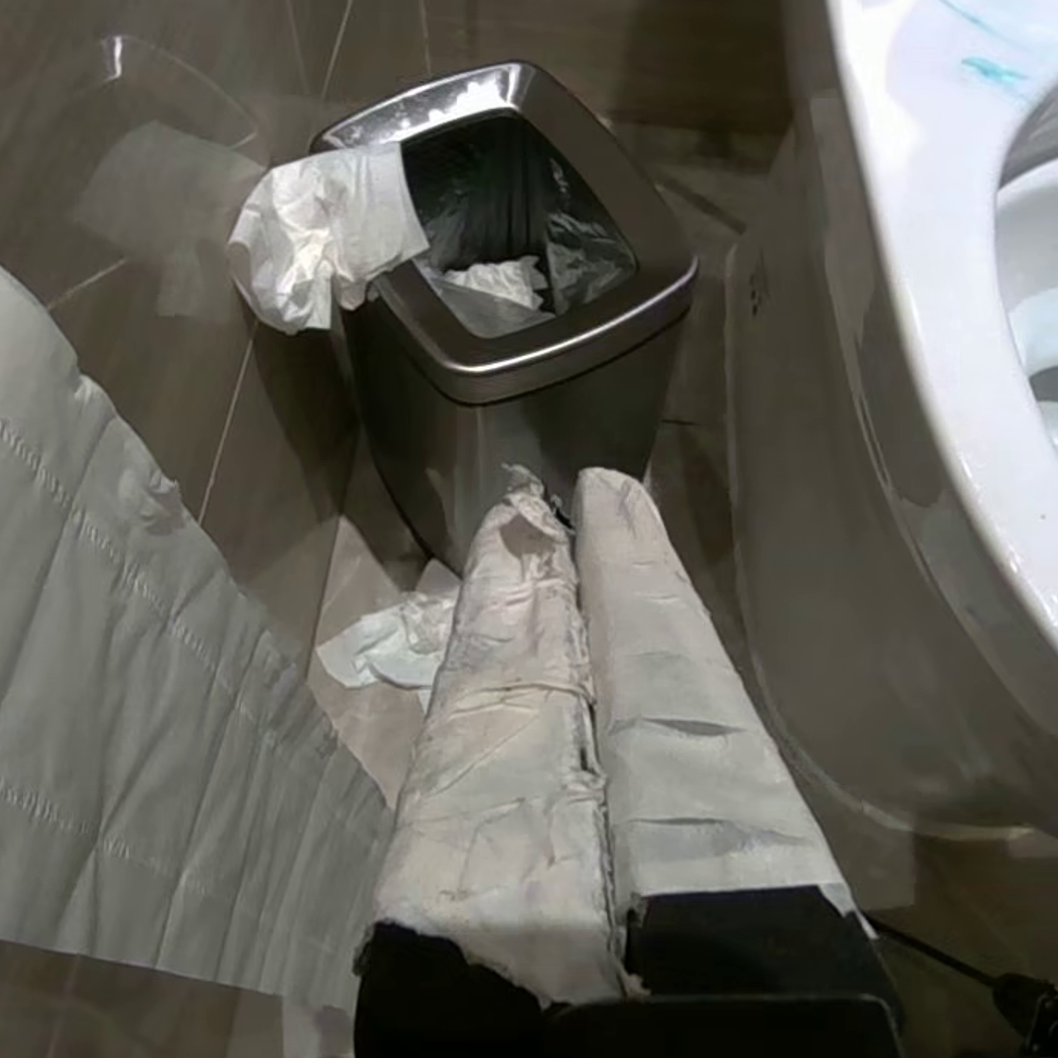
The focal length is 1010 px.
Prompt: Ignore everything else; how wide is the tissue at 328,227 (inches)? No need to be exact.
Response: 4 in

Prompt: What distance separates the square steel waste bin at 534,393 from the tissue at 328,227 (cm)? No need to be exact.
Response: 15 cm

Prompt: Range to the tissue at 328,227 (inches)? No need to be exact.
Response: 22 in

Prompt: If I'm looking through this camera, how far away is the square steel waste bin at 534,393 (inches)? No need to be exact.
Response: 22 in

